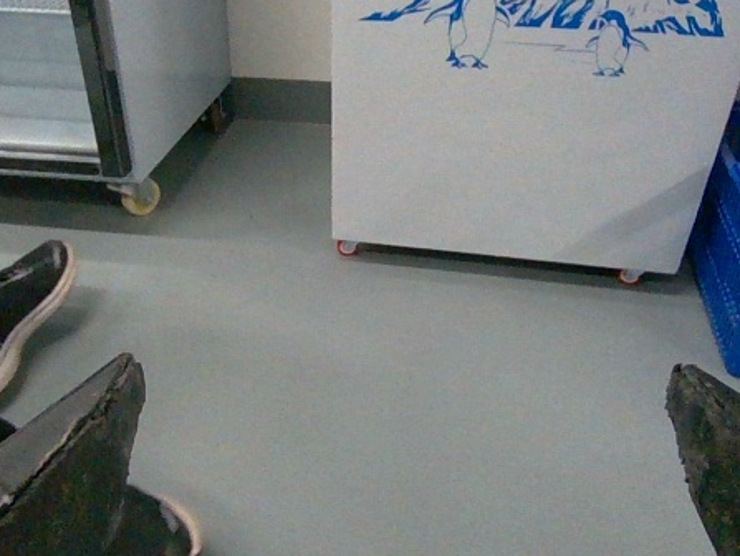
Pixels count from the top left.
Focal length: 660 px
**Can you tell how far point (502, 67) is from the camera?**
31.4 inches.

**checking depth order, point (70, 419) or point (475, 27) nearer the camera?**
Point (70, 419).

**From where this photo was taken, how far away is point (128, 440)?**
3.7 inches.

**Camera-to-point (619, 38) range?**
29.9 inches.

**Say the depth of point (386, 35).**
31.5 inches.

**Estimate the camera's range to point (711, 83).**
30.6 inches.

